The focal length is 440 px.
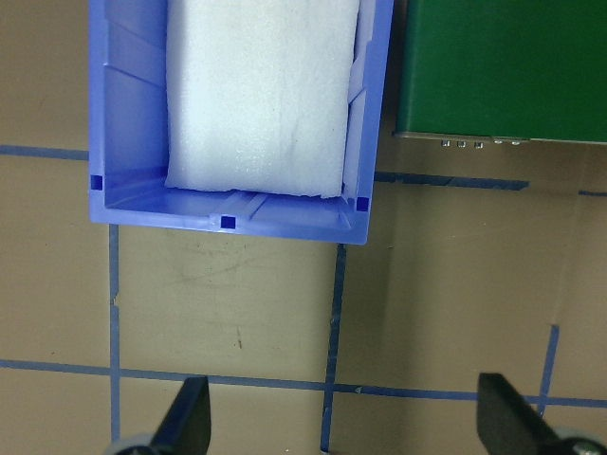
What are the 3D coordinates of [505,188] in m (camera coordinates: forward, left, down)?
(0.444, -0.201, -0.039)

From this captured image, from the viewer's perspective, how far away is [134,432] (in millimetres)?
503

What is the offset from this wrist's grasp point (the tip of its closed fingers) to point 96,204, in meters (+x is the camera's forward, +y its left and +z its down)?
(0.154, 0.164, -0.075)

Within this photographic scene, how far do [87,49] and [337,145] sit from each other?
257 millimetres

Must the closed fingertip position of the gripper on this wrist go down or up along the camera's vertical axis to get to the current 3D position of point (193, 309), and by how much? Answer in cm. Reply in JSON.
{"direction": "down", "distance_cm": 3.1}

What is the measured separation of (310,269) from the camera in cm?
46.2

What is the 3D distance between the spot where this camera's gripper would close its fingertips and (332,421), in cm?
37.4

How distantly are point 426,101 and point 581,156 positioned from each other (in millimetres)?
193

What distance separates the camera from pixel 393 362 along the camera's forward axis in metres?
0.483

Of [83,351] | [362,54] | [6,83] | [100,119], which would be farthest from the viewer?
[83,351]

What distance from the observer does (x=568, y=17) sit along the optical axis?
35.0 centimetres

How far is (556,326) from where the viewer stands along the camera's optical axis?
0.474m

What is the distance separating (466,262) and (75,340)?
430 mm

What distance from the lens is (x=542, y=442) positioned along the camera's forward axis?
4.28 inches

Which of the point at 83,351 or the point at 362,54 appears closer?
the point at 362,54

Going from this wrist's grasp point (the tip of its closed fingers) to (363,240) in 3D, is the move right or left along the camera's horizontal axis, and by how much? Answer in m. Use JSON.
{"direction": "right", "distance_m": 0.029}

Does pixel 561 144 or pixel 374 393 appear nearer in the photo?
pixel 561 144

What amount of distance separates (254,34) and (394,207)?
0.212 metres

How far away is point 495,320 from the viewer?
473 millimetres

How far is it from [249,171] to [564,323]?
0.373 metres

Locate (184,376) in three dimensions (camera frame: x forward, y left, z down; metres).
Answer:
(0.488, 0.137, 0.167)

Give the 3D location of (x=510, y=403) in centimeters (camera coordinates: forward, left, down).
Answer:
(12.3, -5.7, 5.0)

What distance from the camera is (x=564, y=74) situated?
35.8cm

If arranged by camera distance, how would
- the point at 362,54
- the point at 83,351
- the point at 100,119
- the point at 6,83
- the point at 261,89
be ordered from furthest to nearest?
the point at 83,351, the point at 6,83, the point at 261,89, the point at 362,54, the point at 100,119

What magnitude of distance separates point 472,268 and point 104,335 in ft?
1.320

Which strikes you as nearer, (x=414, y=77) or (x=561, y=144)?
(x=414, y=77)

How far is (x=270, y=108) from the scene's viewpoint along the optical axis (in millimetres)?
405
